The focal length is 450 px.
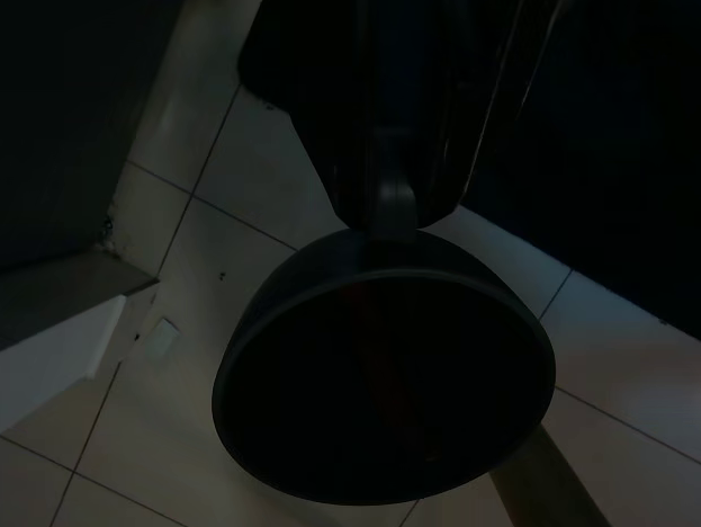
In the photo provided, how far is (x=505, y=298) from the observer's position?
76 mm

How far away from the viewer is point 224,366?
0.09m

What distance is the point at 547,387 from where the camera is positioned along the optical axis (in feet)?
0.32

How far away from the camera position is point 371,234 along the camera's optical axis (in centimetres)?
8.1

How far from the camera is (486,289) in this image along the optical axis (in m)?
0.07

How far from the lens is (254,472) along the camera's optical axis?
103 mm

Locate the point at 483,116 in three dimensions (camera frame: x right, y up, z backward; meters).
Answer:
(0.020, 0.023, -0.068)

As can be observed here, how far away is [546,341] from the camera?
8.6 centimetres

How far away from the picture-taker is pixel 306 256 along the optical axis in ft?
0.28

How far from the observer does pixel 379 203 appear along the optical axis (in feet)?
0.26
